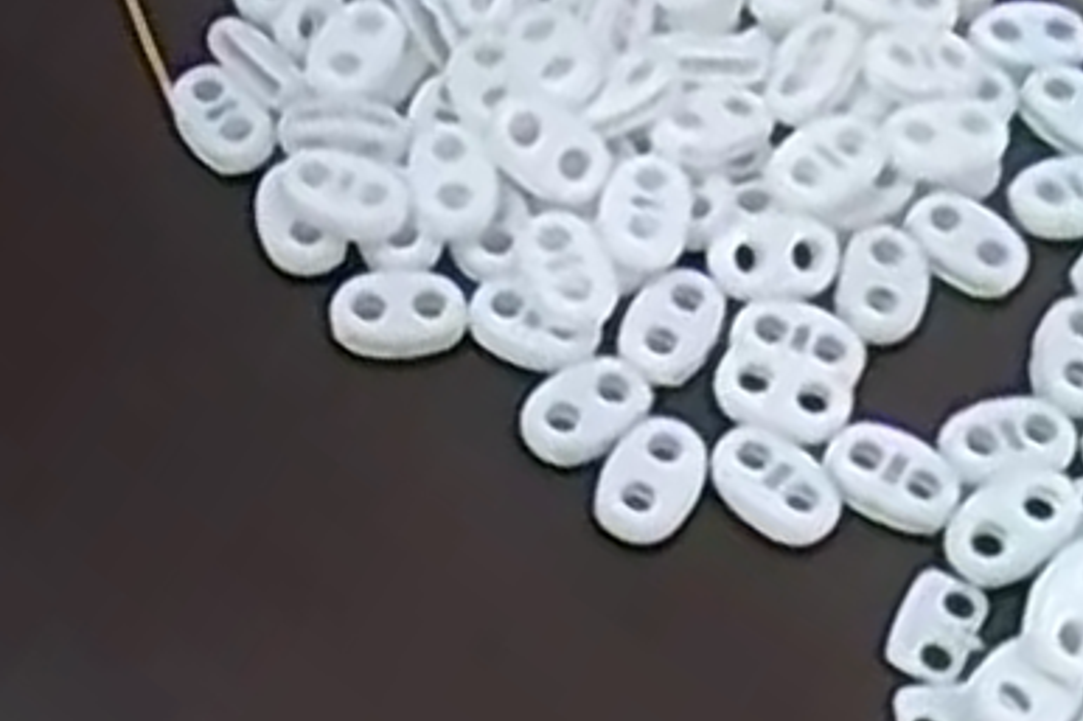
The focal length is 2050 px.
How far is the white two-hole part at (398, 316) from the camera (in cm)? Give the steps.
Edge pixels: (327, 316), (468, 316)
Actual size ≈ 2.4 cm
Size in the image = 468 - 327 = 141 px
Distance = focal length * actual size / size in the image = 2050 * 2.4 / 141 = 34.9 cm
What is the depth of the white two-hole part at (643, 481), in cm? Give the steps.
Edge pixels: (652, 416), (651, 547)
Actual size ≈ 2.1 cm
Size in the image = sqrt((652 - 651)^2 + (547 - 416)^2) = 131 px
Distance = focal length * actual size / size in the image = 2050 * 2.1 / 131 = 32.9 cm
